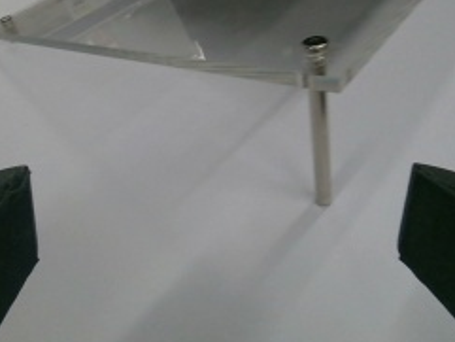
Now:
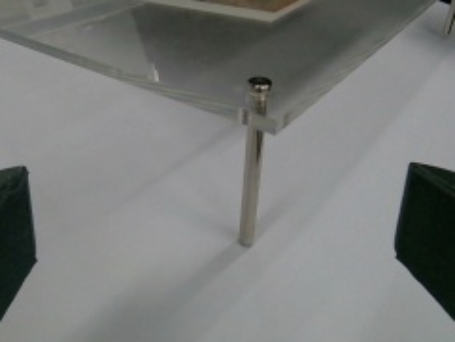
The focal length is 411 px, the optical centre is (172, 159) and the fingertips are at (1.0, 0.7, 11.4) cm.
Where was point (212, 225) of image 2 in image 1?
[286, 190]
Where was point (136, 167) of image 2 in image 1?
[203, 146]
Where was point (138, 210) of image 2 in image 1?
[211, 187]
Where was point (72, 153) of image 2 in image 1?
[137, 144]
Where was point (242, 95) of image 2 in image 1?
[297, 58]
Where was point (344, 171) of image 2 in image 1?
[419, 112]
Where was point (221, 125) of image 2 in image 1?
[281, 92]
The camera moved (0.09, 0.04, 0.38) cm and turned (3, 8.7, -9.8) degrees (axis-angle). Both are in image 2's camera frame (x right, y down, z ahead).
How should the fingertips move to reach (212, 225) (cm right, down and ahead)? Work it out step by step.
In image 1: (286, 190)
Lens distortion: small
Without the rotation = (286, 190) rotated by (-3, -8.7, 9.8) degrees = (213, 224)
Parallax in x = 213 - 212 = 1 px, too small to triangulate
Depth ≈ 17.0 cm
Right of the camera = (x - centre x) * depth / focal length = (212 - 172) * 17.0 / 411 = 1.7 cm
Down from the camera = (y - centre y) * depth / focal length = (225 - 159) * 17.0 / 411 = 2.7 cm
Offset = (right, down, depth) - fingertips = (1.7, 2.7, 17.0) - (1.0, 0.7, 11.4) = (0.7, 2.0, 5.6) cm
Between the fingers? no
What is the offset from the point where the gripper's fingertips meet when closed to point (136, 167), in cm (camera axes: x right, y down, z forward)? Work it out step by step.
In image 1: (203, 146)
Lens distortion: small
Without the rotation = (203, 146) rotated by (-3, -8.7, 9.8) degrees = (141, 168)
Parallax in x = 141 - 136 = 5 px, too small to triangulate
Depth ≈ 18.9 cm
Right of the camera = (x - centre x) * depth / focal length = (136 - 172) * 18.9 / 411 = -1.7 cm
Down from the camera = (y - centre y) * depth / focal length = (167 - 159) * 18.9 / 411 = 0.4 cm
Offset = (right, down, depth) - fingertips = (-1.7, 0.4, 18.9) - (1.0, 0.7, 11.4) = (-2.7, -0.3, 7.5) cm
Between the fingers? no
